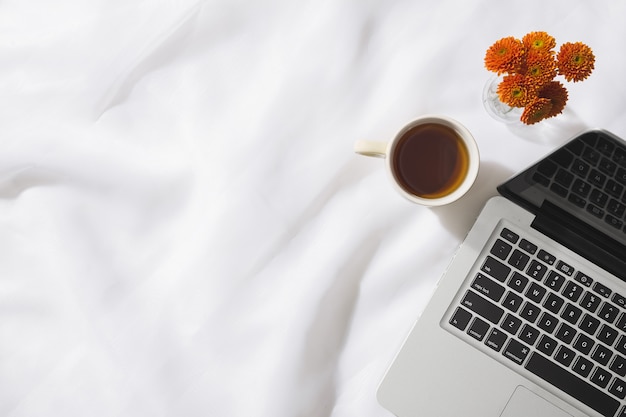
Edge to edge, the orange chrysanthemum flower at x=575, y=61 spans 1.3 in.
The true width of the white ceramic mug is 3.2 in.
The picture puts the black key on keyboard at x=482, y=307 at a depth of 32.3 in.
